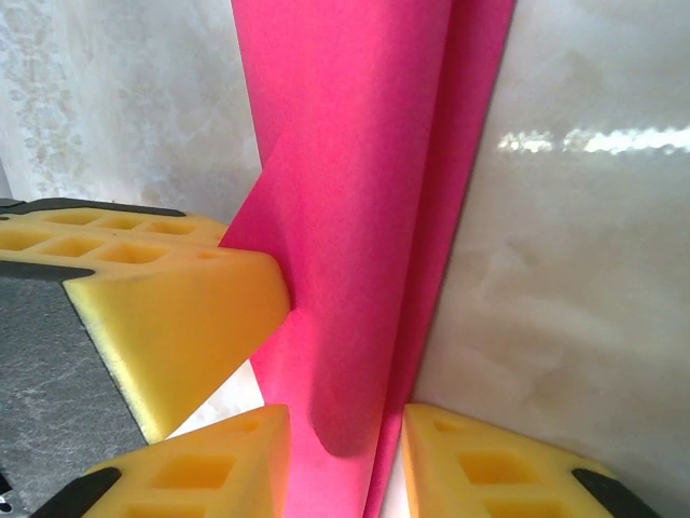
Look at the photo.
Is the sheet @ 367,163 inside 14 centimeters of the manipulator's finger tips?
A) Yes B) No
A
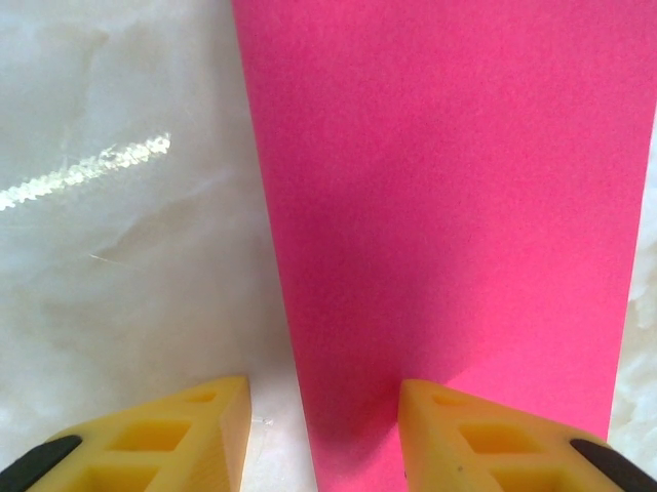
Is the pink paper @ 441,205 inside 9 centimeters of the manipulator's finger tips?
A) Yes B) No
A
